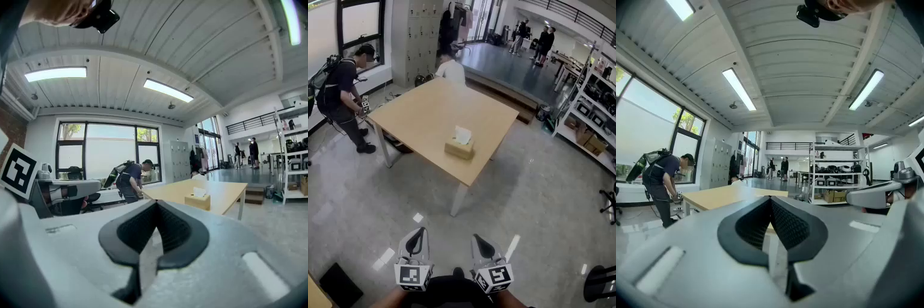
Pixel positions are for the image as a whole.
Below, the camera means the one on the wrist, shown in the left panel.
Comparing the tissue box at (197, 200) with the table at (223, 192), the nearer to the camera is the tissue box.
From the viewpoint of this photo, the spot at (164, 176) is 10.5 feet away.
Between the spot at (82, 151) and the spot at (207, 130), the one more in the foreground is the spot at (82, 151).
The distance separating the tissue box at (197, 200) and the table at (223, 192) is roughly 1.5 feet.
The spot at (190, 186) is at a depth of 3.7 feet.
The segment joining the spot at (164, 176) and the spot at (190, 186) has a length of 6.9 feet.
